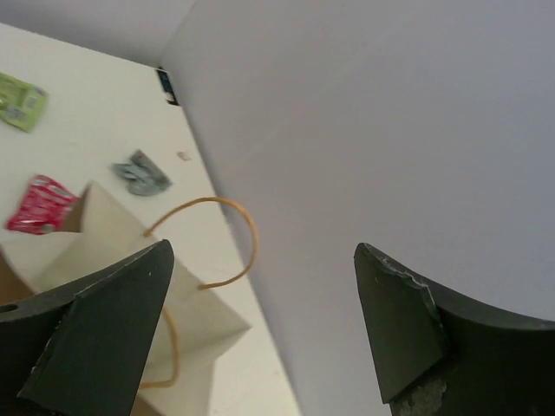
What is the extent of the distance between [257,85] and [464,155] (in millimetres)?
425

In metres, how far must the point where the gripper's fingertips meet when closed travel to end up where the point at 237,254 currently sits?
0.614

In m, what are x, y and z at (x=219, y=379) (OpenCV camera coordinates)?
(-0.101, 0.288, 0.585)

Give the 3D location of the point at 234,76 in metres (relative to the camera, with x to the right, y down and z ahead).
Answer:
(-0.096, -0.302, 0.748)

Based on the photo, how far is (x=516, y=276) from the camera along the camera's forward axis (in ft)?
1.477

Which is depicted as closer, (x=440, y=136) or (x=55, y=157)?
(x=440, y=136)

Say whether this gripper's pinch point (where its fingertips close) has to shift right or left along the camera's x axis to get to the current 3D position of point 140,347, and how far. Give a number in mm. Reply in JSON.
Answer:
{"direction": "left", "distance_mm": 41}

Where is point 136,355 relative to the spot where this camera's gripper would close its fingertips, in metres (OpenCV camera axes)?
(-0.041, 0.031, -0.037)

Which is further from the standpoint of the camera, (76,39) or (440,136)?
(76,39)

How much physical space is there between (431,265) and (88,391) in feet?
1.702

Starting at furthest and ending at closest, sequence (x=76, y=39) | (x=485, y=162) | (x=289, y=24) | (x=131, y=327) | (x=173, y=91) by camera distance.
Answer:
(x=173, y=91), (x=76, y=39), (x=289, y=24), (x=485, y=162), (x=131, y=327)

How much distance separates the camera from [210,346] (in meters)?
0.337

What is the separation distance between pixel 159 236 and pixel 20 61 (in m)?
0.398

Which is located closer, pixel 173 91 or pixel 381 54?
pixel 381 54

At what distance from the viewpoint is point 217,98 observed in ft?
2.578

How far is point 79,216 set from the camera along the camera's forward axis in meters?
0.285

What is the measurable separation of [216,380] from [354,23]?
0.653m

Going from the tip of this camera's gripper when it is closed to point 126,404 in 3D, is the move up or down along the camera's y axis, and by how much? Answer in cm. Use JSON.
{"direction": "down", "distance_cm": 4.4}

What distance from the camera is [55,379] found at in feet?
0.237

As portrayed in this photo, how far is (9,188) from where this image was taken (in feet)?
1.626

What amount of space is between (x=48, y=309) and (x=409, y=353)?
0.289 feet

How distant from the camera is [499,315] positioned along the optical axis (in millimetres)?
74

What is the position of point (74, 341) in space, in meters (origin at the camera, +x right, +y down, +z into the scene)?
(-0.048, 0.030, 0.079)

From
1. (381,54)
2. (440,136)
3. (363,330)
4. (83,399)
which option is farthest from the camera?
(363,330)

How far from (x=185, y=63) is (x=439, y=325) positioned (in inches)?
35.87

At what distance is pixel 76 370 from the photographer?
80 millimetres

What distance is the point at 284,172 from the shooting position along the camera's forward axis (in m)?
0.681
